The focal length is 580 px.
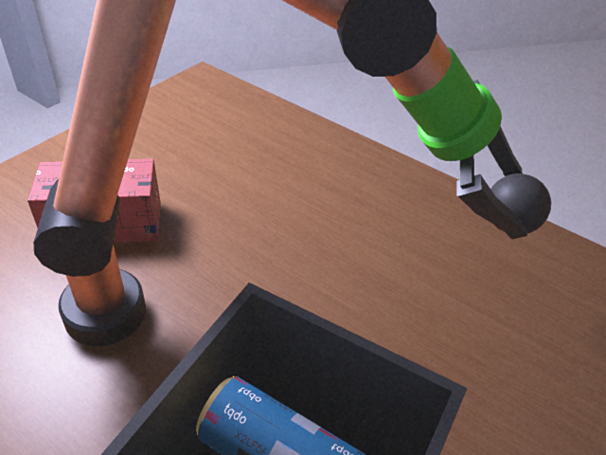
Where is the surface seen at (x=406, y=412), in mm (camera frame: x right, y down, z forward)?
(88, 156, 493)

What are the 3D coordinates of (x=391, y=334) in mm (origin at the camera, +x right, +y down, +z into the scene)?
(104, 126, 689)

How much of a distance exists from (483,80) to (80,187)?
2542 mm

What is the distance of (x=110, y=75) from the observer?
0.450 m

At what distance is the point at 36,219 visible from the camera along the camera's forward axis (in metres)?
0.728

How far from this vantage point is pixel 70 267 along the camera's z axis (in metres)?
0.573

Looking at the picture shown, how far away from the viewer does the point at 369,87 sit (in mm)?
2642

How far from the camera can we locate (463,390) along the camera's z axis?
44.6 cm

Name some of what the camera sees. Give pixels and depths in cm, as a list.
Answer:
- ball [525, 199]: 60.1 cm

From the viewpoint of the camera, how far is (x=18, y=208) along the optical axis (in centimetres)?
81.1

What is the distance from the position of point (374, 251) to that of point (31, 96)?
2115mm

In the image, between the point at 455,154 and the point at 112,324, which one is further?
the point at 112,324

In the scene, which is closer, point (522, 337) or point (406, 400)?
point (406, 400)

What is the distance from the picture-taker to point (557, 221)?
2.049 m

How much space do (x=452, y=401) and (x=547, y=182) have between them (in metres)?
1.968

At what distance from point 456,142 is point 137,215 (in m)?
0.420

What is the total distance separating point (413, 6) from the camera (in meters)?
0.412

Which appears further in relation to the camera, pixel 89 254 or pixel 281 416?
pixel 89 254
